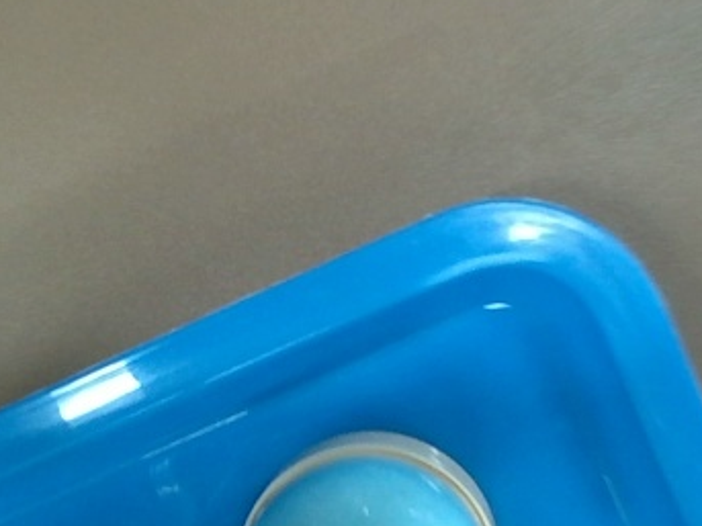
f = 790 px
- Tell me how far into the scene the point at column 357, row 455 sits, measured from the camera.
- 18.0 cm
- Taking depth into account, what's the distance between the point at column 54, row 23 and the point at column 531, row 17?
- 11.9 cm
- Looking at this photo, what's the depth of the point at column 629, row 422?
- 17.1 cm
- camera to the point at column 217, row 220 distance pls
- 20.6 cm
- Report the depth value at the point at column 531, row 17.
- 19.6 cm
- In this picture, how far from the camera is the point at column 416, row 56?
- 20.0 cm
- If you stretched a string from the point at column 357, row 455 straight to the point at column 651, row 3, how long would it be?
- 13.2 cm
